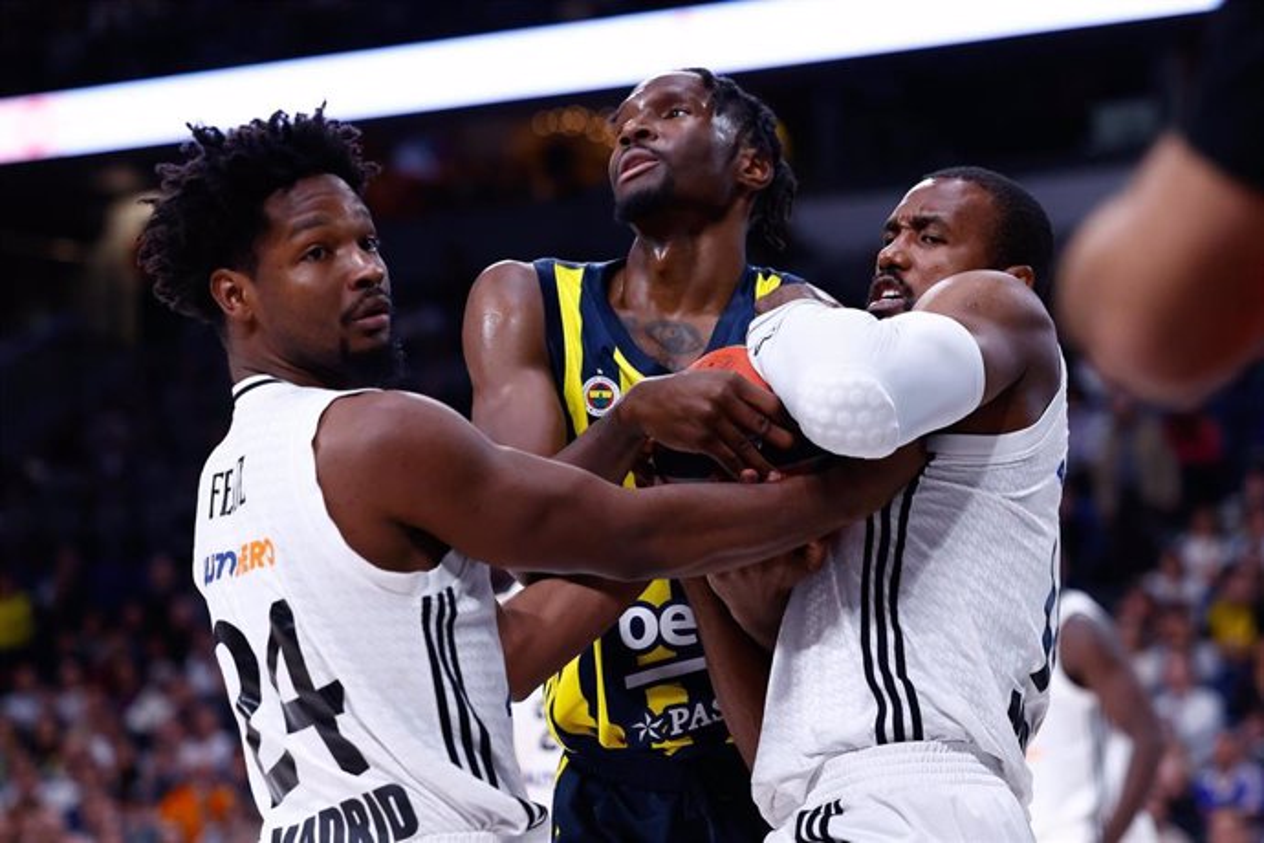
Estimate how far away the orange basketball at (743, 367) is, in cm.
326.8
